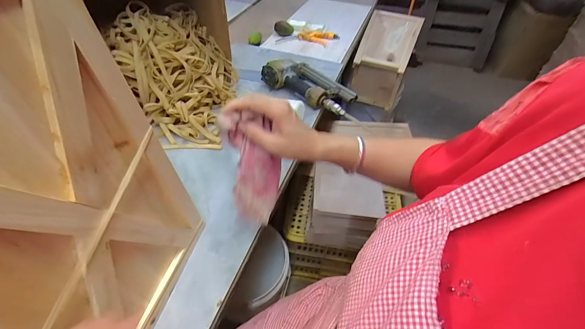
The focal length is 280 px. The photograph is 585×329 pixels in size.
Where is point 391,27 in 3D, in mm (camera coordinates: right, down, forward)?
(440, -609, 1267)

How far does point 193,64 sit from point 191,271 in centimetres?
46.3

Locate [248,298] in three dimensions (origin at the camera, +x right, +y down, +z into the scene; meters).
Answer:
(-0.106, 0.326, 0.695)

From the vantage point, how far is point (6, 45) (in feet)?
0.639

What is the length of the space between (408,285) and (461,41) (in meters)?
2.482

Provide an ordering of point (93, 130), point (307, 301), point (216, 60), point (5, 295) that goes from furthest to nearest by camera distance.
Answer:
point (216, 60) > point (307, 301) > point (93, 130) > point (5, 295)

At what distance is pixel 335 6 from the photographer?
1269mm

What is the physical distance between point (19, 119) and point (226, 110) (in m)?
0.212

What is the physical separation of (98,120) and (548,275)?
1.188 feet

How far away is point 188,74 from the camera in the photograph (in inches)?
25.92

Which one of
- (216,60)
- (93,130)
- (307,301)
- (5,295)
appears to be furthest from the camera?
(216,60)

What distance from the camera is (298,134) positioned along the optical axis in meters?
0.385

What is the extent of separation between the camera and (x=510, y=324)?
0.164m

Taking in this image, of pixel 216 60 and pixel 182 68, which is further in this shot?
pixel 216 60

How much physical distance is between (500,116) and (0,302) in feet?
1.470

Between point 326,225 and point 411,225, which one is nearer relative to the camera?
point 411,225

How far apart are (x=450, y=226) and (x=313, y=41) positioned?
941 mm

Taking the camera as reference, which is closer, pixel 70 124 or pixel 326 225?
pixel 70 124

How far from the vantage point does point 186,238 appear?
0.452 metres

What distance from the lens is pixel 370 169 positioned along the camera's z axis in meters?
0.437

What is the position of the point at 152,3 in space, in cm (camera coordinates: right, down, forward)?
(-37.6, -43.2, 76.6)

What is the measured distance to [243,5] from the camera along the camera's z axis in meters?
1.300

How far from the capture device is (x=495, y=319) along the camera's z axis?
0.171 meters
